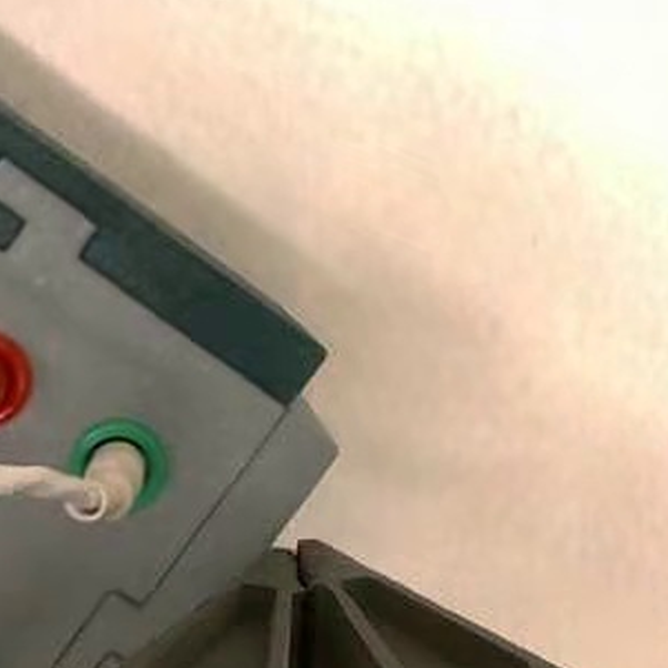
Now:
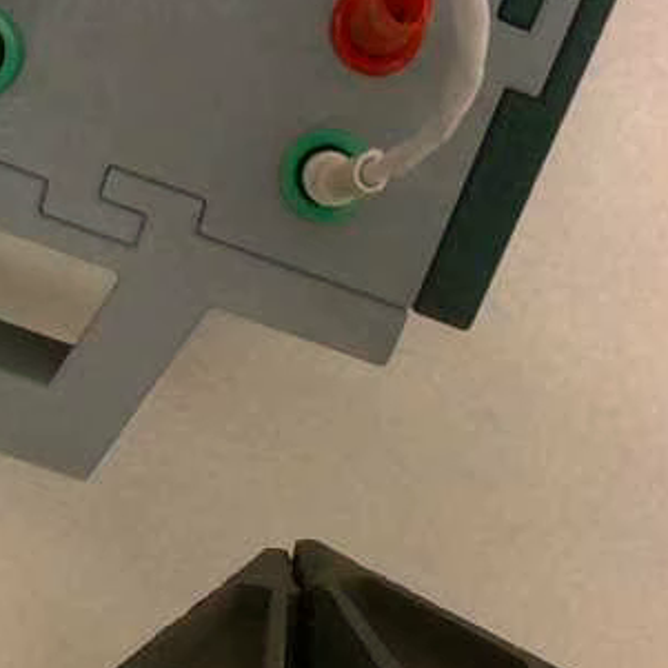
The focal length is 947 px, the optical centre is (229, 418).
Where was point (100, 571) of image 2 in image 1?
out of view
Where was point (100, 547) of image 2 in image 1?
out of view
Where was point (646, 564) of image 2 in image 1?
out of view
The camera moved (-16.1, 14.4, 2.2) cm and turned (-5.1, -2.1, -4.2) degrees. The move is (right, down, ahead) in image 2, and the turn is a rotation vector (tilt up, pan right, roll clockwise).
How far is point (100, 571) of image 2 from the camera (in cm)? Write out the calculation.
In image 1: out of view, so can't triangulate
Estimated depth: about 26.3 cm
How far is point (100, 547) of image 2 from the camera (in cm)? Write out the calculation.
In image 1: out of view, so can't triangulate
Estimated depth: about 26.1 cm
